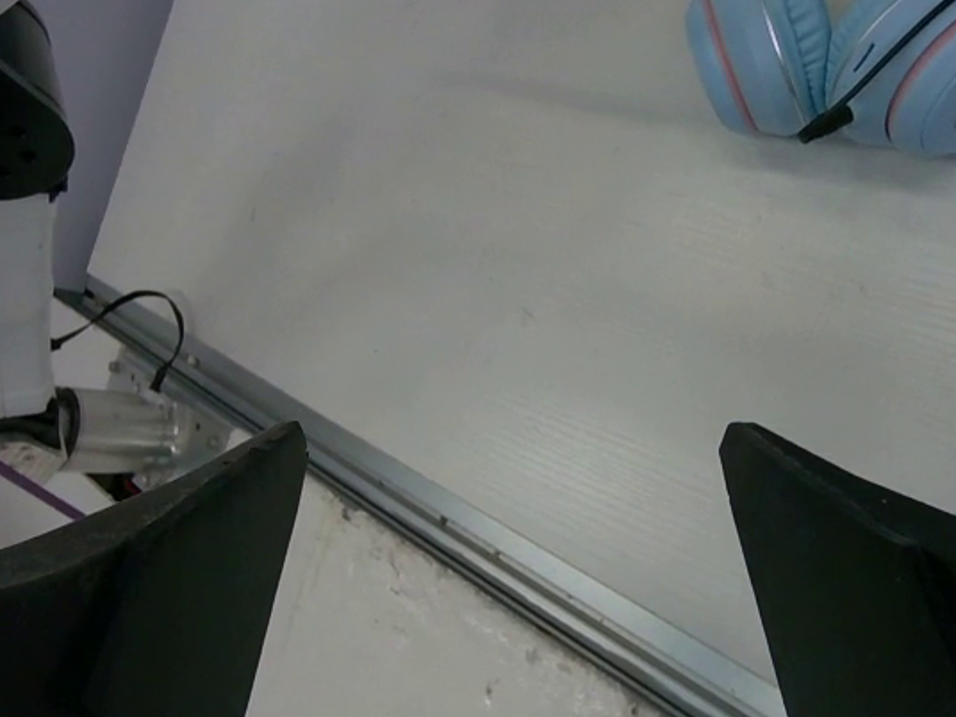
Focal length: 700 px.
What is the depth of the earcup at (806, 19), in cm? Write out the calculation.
Real size ≈ 2.2 cm
Opposite edges: (776, 31), (828, 12)
Size in pixels = √((828 − 776)² + (31 − 12)²) = 55 px
Distance from the camera = focal length × real size ÷ size in pixels = 700 × 2.2 ÷ 55 = 28.0 cm
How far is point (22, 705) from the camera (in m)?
0.066
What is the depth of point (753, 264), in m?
0.343
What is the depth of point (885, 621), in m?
0.086
